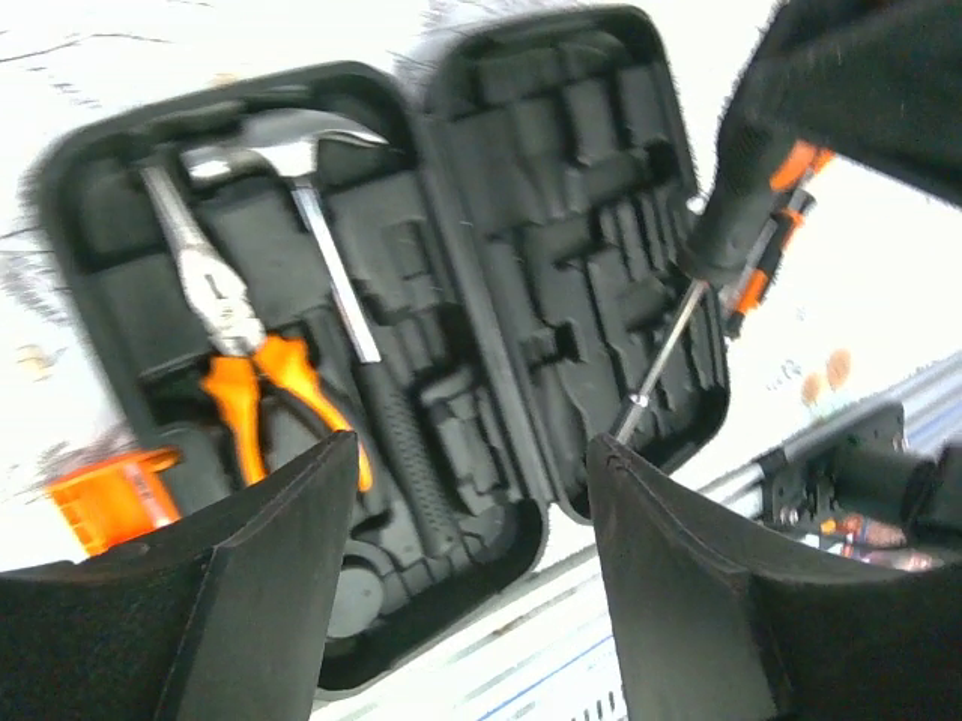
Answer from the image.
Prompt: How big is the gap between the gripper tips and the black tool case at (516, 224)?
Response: The fingertips are 16.5 cm from the black tool case at (516, 224).

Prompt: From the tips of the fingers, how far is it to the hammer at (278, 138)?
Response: It's 14.7 cm.

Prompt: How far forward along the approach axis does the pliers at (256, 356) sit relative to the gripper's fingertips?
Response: The pliers at (256, 356) are 6.8 cm ahead.

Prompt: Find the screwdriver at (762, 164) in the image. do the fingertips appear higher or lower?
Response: The fingertips are lower in the image.

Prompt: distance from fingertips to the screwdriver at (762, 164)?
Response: roughly 11.6 cm

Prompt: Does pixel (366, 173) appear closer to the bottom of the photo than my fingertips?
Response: No.

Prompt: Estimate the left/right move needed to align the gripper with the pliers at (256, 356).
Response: For the pliers at (256, 356): 8.5 cm left.

